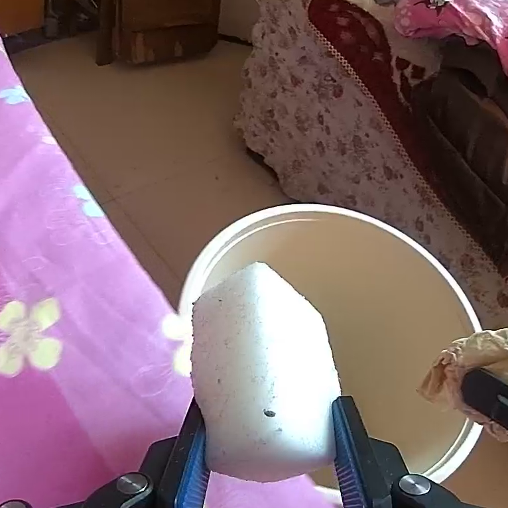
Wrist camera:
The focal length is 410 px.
Estimate the real-world distance between the white foam block located at [262, 364] and the white bucket located at [391, 307]. Round it.

Estimated: 0.35 m.

Which has the larger distance to the camera, the white foam block located at [262, 364] or the white bucket located at [391, 307]?

The white bucket is the more distant one.

The white foam block located at [262, 364] less wide than 0.03 m?

No

Longest side of the white foam block located at [262, 364] — how long? Round it.

It comes to about 0.06 m.

